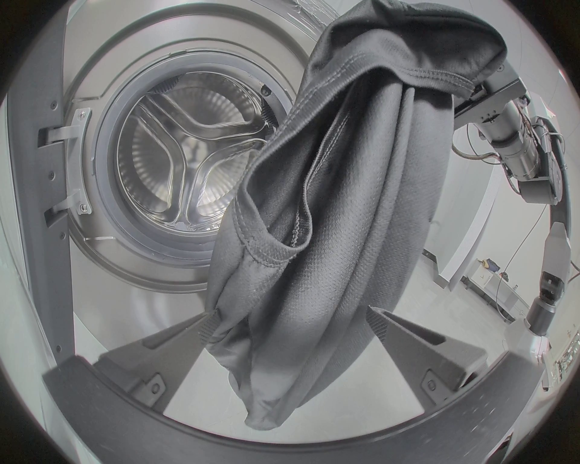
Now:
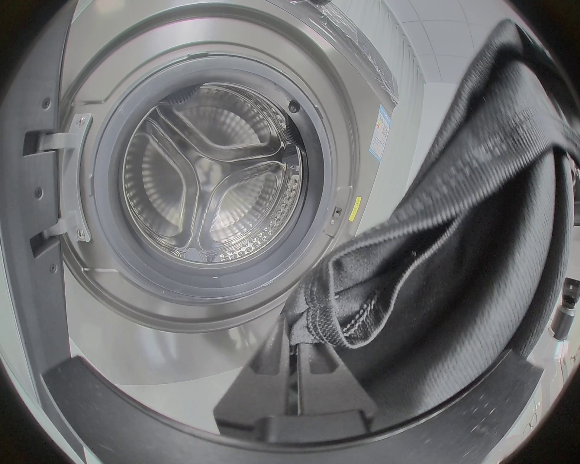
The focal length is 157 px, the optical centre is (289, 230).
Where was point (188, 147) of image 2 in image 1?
[175, 127]
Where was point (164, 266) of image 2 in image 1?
[155, 235]
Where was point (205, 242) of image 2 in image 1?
[192, 216]
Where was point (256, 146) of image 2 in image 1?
[241, 124]
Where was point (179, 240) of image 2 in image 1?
[168, 216]
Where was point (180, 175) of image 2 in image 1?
[167, 153]
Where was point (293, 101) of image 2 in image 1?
[264, 86]
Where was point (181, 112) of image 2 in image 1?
[168, 95]
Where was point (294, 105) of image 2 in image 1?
[266, 89]
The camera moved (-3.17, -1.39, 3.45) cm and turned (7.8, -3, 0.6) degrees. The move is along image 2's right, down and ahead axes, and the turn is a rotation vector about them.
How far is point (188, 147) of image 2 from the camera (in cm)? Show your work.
In image 1: (175, 127)
Lens distortion: too large to triangulate
Depth ≈ 32.6 cm
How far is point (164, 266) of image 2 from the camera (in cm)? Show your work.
In image 1: (155, 235)
Lens distortion: too large to triangulate
Depth ≈ 19.4 cm
